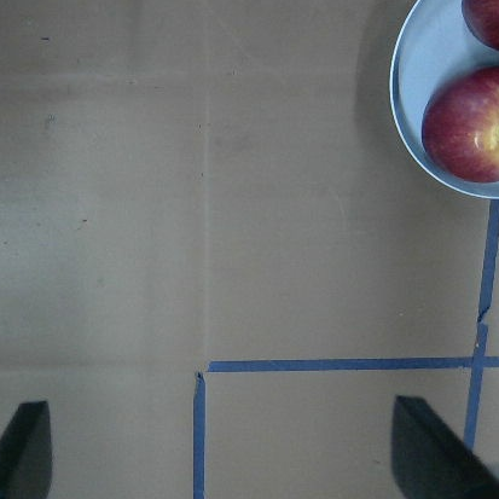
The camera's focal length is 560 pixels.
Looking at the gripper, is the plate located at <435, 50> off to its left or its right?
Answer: Right, that's it.
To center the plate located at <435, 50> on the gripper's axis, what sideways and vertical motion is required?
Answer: Shift 17.9cm to the right and 15.3cm up.
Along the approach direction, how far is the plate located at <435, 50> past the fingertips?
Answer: About 26.8cm, forward only.
